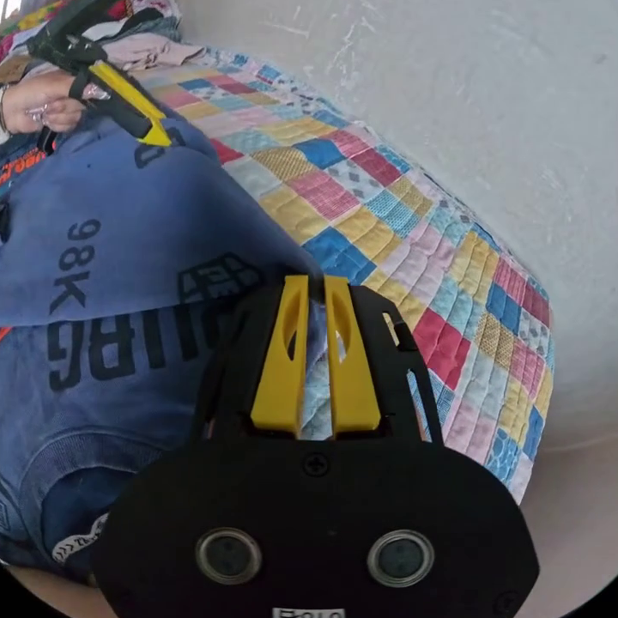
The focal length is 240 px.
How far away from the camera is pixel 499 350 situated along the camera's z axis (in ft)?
0.839

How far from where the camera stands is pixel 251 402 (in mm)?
67

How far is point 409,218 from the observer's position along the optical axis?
321 millimetres

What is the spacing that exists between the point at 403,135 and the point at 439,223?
21.8cm

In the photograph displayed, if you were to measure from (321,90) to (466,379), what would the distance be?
0.632m

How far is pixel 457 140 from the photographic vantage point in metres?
0.323

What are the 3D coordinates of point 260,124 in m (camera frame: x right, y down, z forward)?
(-0.085, -0.306, 0.325)

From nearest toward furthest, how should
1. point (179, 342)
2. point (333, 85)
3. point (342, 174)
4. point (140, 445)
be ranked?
point (140, 445) < point (179, 342) < point (342, 174) < point (333, 85)

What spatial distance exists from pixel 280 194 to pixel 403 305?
0.193 metres

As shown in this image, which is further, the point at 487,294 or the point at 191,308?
the point at 487,294

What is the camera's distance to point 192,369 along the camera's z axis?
0.163m

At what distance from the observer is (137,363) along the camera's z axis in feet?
0.494

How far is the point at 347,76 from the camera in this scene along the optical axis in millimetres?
357

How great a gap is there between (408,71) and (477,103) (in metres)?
0.143

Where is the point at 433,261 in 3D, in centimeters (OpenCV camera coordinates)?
(17.0, -6.1, 29.6)

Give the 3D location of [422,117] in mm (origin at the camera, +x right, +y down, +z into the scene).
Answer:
(219, -359, 333)

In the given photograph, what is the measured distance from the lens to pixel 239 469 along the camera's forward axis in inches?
1.89

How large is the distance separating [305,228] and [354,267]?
7.0cm

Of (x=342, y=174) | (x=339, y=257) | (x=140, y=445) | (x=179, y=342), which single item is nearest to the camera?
(x=140, y=445)

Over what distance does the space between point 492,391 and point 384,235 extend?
236mm

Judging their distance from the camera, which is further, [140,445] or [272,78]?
[272,78]

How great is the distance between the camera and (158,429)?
138mm

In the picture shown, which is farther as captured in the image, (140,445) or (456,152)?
(456,152)
